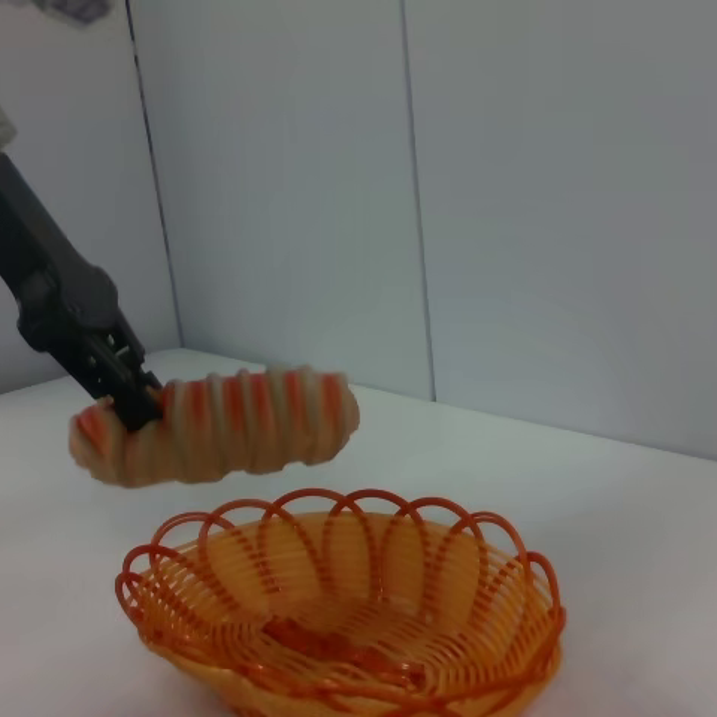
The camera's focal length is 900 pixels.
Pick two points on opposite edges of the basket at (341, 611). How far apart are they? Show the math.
Physical size ≈ 17.7 cm
Edges: (121, 603), (559, 603)
Size in the image = 559 − 121 = 438 px
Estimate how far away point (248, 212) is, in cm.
84.3
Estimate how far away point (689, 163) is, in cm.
49.2
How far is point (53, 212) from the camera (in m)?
0.916
